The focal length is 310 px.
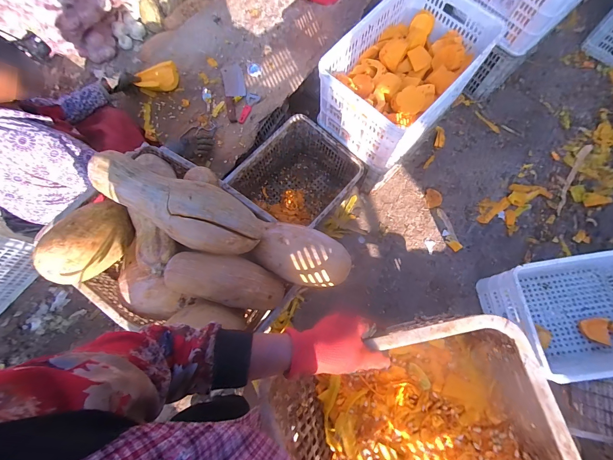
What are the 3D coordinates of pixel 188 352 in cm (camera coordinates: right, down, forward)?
(-13.3, 13.8, 34.5)

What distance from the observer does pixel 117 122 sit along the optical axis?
47.07 inches

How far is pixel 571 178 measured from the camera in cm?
132.5

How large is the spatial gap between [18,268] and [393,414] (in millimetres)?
1494

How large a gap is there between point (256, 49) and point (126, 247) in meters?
1.074

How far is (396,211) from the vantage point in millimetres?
1356

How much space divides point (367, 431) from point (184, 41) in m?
1.572

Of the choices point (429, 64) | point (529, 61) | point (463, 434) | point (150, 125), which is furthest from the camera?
point (529, 61)

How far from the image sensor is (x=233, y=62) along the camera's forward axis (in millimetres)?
1328

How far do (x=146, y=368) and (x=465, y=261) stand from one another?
125.9cm

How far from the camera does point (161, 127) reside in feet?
3.989

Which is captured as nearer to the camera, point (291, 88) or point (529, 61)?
point (291, 88)

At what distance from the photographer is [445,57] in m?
1.005

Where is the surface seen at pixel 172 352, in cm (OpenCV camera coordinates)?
(-14.8, 13.5, 33.8)

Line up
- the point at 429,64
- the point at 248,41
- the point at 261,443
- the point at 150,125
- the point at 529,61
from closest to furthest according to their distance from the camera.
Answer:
1. the point at 261,443
2. the point at 429,64
3. the point at 150,125
4. the point at 248,41
5. the point at 529,61

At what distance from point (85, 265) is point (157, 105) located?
90.0 cm

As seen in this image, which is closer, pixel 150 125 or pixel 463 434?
pixel 463 434

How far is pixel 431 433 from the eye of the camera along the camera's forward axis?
52.6cm

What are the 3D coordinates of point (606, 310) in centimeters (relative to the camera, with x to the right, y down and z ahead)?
(109.8, 29.4, 112.0)

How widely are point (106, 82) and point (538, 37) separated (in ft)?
5.400

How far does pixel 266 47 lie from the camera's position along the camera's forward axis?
1330 millimetres

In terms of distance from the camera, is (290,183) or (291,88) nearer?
(291,88)

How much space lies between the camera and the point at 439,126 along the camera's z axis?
1447 mm
